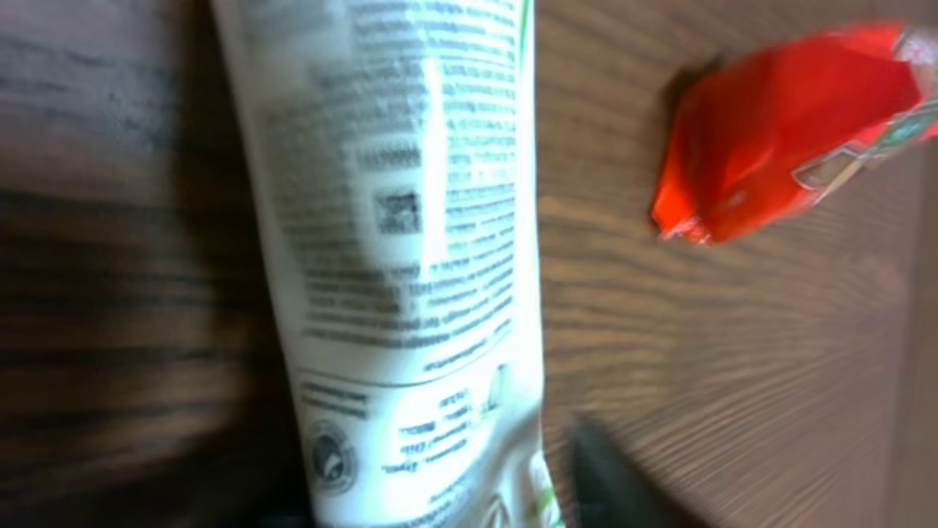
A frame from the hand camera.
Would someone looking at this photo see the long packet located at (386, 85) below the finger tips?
No.

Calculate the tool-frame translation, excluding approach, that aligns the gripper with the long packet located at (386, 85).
Go 0.9 cm left and 6.6 cm up.

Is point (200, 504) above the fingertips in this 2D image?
No.

